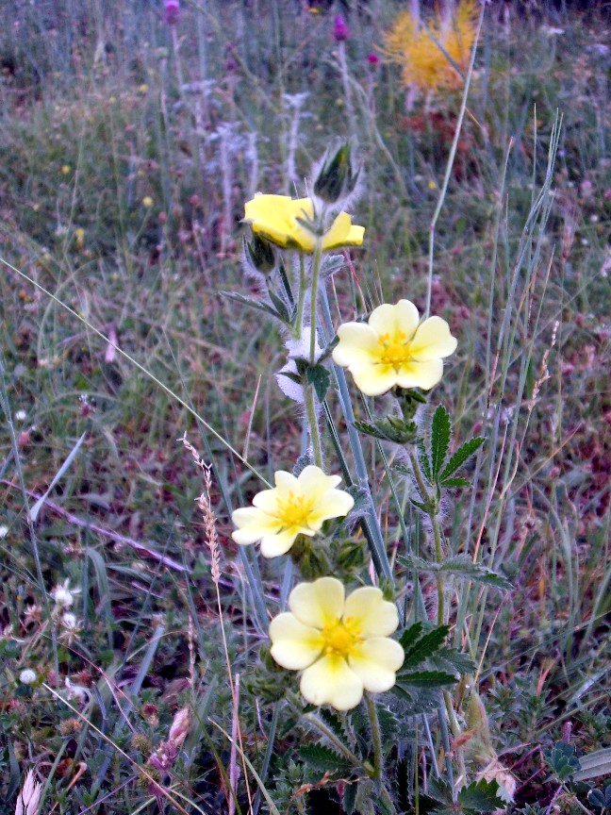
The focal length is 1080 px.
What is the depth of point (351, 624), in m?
0.196
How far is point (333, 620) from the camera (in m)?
0.196
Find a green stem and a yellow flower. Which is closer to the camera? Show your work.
Green stem: at (436, 532), depth ≈ 22.6 cm
Yellow flower: at (338, 641), depth ≈ 19.5 cm
Compare the depths: 19.5 < 22.6
Closer to the camera: yellow flower
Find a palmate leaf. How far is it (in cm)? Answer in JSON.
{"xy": [439, 440], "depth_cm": 22.4}
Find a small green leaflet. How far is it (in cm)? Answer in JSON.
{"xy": [323, 758], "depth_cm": 21.4}
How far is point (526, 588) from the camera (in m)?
0.314
